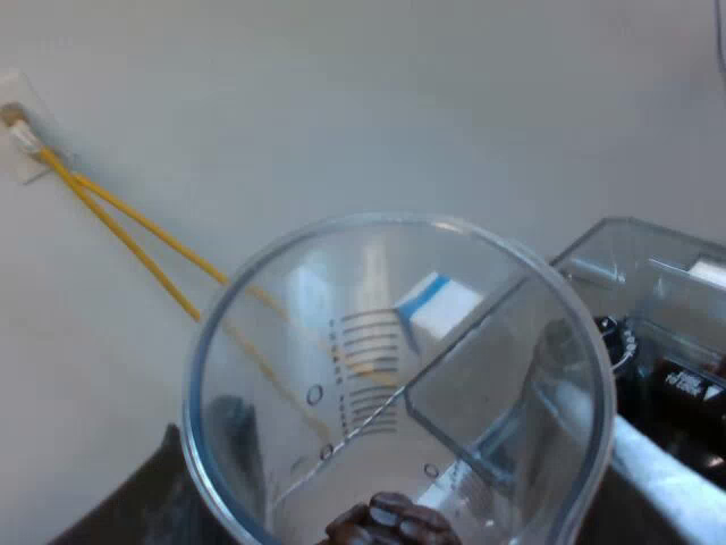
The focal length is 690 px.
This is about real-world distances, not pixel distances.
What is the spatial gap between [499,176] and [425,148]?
0.17 metres

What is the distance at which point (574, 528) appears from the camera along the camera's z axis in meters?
0.09

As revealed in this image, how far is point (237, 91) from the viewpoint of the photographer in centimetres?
94.6

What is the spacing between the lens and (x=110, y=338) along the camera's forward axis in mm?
960

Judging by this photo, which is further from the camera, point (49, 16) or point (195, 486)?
point (49, 16)

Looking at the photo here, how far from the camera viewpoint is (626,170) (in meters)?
1.18

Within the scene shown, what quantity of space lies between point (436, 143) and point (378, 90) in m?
0.14

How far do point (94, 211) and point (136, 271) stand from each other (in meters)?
0.10

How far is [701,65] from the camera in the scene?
1125 mm

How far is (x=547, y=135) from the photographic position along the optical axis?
1.20m

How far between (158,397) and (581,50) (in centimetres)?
91.8

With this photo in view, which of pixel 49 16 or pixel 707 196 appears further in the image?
pixel 707 196

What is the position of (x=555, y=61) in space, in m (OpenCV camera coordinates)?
(0.318, -0.396, 1.203)

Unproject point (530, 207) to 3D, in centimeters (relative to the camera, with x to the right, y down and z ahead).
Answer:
(28.1, -14.7, 122.5)

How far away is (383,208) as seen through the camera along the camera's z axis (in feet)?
3.73

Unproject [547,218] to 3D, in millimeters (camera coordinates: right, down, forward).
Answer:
(312, -127, 1229)

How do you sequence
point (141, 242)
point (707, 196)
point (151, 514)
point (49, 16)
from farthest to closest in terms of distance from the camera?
point (707, 196)
point (141, 242)
point (49, 16)
point (151, 514)

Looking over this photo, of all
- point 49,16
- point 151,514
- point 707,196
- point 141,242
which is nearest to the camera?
point 151,514

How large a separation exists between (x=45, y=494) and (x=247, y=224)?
18.88 inches

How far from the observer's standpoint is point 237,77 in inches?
37.01

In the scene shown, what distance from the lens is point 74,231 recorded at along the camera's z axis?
883 millimetres

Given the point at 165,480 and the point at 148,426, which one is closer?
the point at 165,480

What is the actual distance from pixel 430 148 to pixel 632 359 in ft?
3.03
